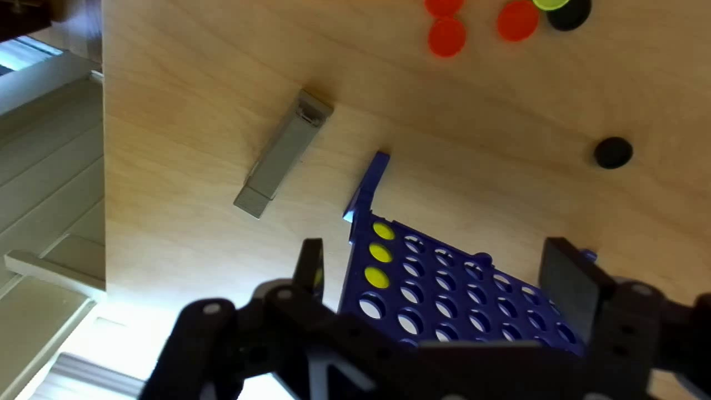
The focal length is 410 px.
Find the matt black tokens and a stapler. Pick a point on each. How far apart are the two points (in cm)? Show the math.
Matt black tokens: at (612, 152), depth ~ 38.5 cm
Stapler: at (283, 152), depth ~ 39.4 cm
Offset across the image ~ 31.3 cm
Depth offset = 39.4 - 38.5 = 0.9 cm
Straight-line distance = sqrt(offset across the image**2 + depth offset**2) = sqrt(31.3**2 + 0.9**2) = 31.3 cm
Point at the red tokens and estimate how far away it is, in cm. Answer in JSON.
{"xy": [447, 38], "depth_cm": 34.9}
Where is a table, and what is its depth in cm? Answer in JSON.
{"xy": [484, 127], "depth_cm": 39.5}
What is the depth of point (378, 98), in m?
0.393
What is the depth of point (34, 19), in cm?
107.4
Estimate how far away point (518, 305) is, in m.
0.402
